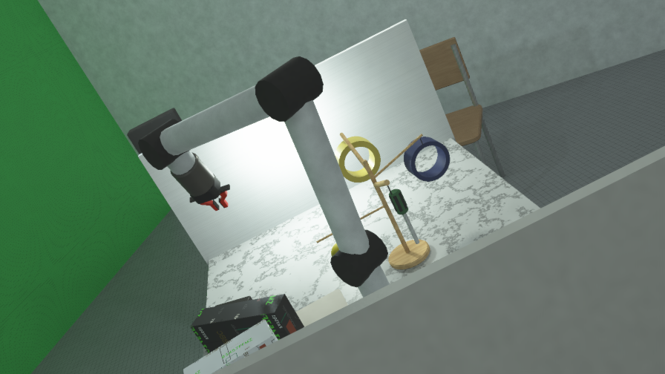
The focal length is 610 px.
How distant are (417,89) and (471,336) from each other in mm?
1250

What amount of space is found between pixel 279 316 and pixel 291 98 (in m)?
0.47

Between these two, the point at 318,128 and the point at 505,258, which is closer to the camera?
the point at 505,258

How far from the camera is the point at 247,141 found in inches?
72.63

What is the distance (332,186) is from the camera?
3.491 feet

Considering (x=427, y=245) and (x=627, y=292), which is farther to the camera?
(x=427, y=245)

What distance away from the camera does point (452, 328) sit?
28.21 inches

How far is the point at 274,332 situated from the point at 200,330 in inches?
7.04

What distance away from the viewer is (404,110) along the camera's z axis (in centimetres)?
189.2

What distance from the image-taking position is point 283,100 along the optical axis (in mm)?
956

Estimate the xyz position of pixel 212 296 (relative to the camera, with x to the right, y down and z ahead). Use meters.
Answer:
(-0.342, 0.312, 1.730)

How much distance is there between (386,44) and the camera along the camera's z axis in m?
1.81

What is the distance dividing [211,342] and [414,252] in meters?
0.51

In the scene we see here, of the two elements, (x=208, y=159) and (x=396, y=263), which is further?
(x=208, y=159)

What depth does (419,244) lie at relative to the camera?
1.46m

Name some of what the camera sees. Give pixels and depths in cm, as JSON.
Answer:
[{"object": "screwdriver", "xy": [402, 210], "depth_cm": 124.0}]

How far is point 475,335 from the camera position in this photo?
2.380 feet

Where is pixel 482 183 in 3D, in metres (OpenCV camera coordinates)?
(0.396, -0.009, 1.607)
